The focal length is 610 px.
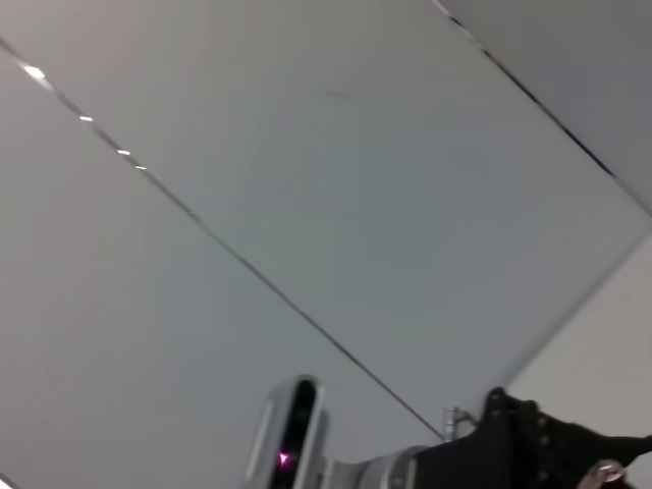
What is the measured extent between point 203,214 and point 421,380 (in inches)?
13.78

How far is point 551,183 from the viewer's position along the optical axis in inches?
31.70

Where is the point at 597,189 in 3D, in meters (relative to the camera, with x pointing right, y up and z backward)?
(0.345, 0.073, -0.812)

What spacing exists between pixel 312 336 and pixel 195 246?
185 mm

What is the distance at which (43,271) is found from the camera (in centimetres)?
74.1

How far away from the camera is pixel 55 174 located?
737mm

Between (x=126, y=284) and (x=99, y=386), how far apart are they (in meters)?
0.127

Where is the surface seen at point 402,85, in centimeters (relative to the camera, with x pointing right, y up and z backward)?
(8.7, 20.2, -77.6)

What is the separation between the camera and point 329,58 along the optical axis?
2.506 feet

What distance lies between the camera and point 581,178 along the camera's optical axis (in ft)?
2.653

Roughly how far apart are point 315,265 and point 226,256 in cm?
11.1

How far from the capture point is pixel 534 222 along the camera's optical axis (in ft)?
2.645

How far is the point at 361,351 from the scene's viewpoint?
790mm

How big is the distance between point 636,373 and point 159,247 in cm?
55.5

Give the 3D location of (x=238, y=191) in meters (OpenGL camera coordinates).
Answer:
(-0.116, 0.068, -0.760)

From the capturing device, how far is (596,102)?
2.460 ft

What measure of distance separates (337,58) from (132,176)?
0.946 feet

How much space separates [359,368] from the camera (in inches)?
31.07
